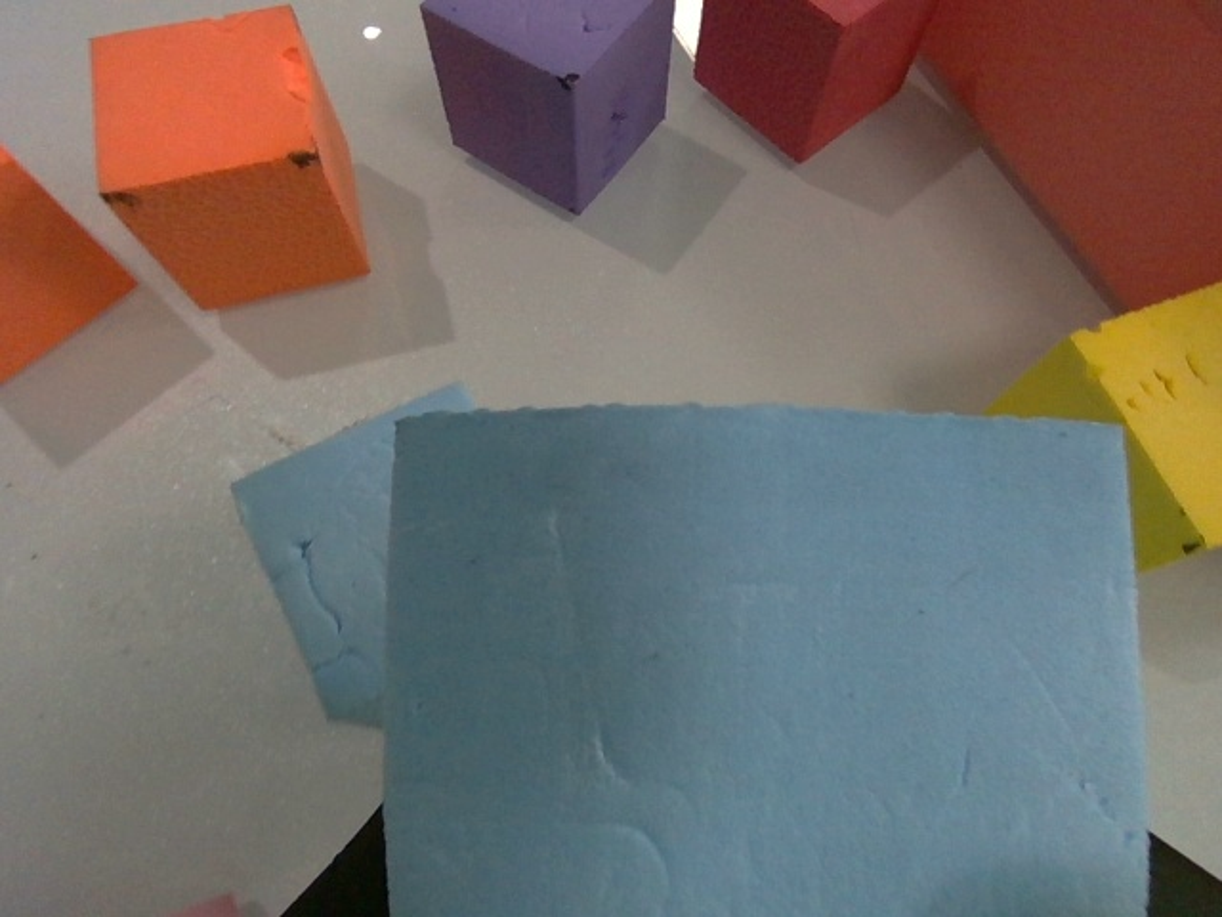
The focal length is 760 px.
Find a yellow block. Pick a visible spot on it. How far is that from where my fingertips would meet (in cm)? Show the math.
Where the fingertips would meet: pixel (678, 630), depth ~ 10.2 cm
Yellow block: pixel (1142, 371), depth ~ 19.0 cm
Ahead = object depth - fingertip depth = 19.0 - 10.2 = 8.8 cm
Right of the fingertips ~ 12.5 cm
Down from the fingertips ~ -4.6 cm
Straight-line distance = sqrt(ahead**2 + right**2 + down**2) = sqrt(8.8**2 + 12.5**2 + (-4.6)**2) = 16.0 cm
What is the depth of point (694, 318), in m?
0.267
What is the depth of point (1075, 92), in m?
0.247
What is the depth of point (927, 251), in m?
0.279
